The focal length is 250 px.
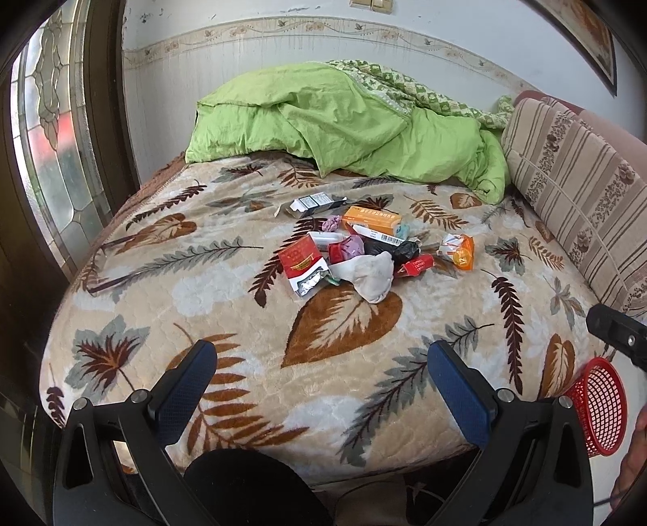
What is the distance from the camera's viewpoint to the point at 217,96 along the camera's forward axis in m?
0.643

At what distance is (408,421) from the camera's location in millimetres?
214

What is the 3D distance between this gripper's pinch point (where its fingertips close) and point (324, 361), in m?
0.139

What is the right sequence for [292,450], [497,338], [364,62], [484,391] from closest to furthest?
[484,391] → [292,450] → [497,338] → [364,62]

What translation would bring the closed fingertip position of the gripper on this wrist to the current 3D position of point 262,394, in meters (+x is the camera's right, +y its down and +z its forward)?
(-0.060, 0.090, 0.091)

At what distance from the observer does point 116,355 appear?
0.217 m

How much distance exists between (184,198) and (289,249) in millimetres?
356

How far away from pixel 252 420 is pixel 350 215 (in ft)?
1.189

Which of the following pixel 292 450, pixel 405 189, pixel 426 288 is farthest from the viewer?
pixel 405 189

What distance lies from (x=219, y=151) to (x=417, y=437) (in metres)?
0.808

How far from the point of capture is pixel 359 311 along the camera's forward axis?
0.312m

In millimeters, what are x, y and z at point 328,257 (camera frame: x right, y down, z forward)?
(9, -18, 375)

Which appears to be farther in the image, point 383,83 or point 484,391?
point 383,83

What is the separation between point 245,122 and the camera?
595 millimetres

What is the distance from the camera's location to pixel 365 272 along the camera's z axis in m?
0.309

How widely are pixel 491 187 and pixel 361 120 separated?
45.1cm

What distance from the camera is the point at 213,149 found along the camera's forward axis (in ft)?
2.105

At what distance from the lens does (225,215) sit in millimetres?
457

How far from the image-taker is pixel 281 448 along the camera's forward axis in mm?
189

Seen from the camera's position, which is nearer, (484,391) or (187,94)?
(484,391)

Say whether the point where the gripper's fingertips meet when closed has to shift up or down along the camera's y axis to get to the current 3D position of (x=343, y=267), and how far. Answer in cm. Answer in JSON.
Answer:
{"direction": "up", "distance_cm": 3.8}

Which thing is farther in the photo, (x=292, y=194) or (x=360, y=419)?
(x=292, y=194)

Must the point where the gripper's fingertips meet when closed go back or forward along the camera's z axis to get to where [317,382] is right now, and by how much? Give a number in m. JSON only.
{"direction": "forward", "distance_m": 0.106}

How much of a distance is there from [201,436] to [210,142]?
2.456 feet

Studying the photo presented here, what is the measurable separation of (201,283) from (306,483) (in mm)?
287

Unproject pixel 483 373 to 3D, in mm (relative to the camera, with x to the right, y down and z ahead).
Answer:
(203, 131, 247)

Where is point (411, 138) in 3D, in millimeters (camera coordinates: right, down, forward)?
(275, -409, 662)
